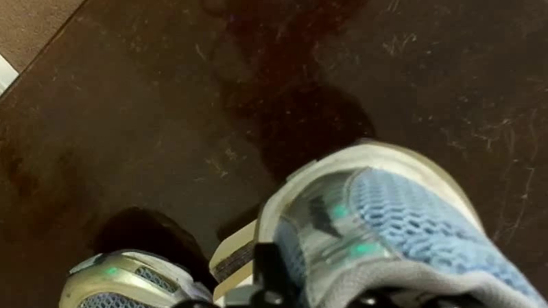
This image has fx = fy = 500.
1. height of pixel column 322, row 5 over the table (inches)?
0.0
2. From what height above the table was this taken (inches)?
12.0
